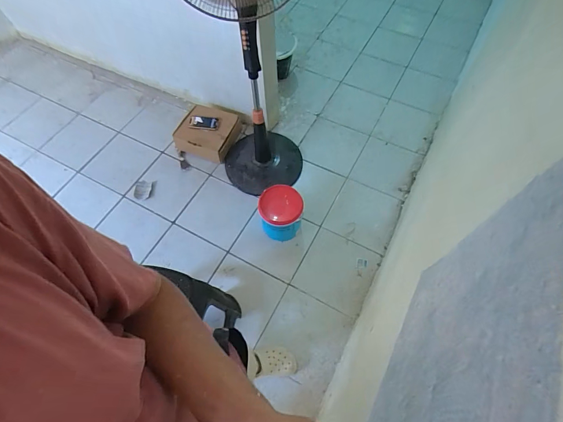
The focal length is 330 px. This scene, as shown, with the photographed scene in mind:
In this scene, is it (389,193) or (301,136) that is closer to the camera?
(389,193)

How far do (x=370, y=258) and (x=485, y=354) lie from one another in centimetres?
115.7

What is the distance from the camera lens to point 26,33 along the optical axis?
1.797 m

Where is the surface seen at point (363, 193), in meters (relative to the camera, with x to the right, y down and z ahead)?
(0.386, -0.080, 1.539)

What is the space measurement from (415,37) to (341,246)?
1.439 metres

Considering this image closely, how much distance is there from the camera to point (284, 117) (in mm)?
1708

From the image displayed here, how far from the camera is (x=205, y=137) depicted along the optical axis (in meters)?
1.548

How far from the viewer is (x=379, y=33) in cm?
192.4

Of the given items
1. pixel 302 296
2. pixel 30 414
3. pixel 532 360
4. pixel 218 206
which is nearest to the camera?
pixel 30 414

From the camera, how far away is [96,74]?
1.783 metres

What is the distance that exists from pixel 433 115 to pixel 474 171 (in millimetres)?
394

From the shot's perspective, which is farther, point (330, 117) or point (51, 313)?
point (330, 117)

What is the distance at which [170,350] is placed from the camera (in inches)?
12.59

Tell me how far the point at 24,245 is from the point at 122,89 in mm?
1844

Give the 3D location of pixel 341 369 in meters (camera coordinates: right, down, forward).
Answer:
(0.218, 0.576, 1.188)

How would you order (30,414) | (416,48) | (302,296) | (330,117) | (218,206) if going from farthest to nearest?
(416,48) → (330,117) → (218,206) → (302,296) → (30,414)

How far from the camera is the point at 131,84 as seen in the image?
176.1cm

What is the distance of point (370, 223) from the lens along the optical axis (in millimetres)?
1459

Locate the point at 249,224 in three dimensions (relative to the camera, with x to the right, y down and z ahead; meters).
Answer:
(-0.143, 0.060, 1.446)

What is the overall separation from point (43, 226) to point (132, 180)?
1.431 metres

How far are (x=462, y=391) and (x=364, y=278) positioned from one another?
111.2 cm

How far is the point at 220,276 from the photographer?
1364 mm

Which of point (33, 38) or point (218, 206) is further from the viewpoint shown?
point (33, 38)
